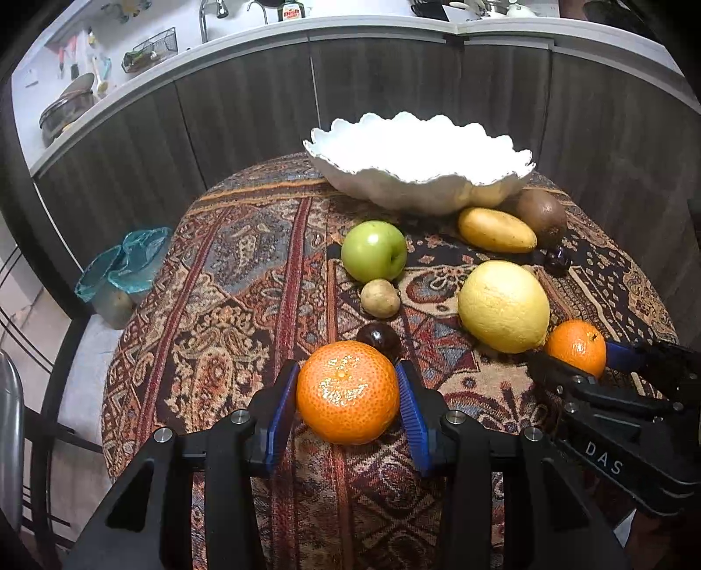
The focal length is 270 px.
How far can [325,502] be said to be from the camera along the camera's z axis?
0.348 feet

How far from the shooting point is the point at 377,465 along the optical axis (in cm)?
11.8

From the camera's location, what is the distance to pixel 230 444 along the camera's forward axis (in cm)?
6.2

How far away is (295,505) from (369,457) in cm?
4.7

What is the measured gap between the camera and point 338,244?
239mm

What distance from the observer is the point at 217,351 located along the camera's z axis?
17.2cm

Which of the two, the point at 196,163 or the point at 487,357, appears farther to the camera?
the point at 196,163

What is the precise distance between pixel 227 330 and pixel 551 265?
11.05 inches

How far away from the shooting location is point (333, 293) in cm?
20.0

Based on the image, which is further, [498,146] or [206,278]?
[498,146]

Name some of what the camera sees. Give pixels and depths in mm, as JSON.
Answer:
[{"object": "green apple", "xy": [373, 251], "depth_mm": 181}, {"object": "patterned tablecloth", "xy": [246, 307], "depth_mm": 198}, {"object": "small dark fruit", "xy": [378, 338], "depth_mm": 148}, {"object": "small tan fruit", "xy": [380, 298], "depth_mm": 172}, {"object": "large lemon", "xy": [504, 307], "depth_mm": 130}, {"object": "tangerine", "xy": [347, 391], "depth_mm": 98}]

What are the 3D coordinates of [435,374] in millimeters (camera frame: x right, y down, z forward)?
(52, 46, 151)

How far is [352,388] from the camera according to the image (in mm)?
98

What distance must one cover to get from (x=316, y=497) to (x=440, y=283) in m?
0.171

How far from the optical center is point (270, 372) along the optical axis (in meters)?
0.160

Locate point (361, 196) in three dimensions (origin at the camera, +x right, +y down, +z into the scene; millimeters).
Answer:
(14, -100, 256)

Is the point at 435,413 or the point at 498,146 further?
the point at 498,146

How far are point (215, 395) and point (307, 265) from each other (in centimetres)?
12.9
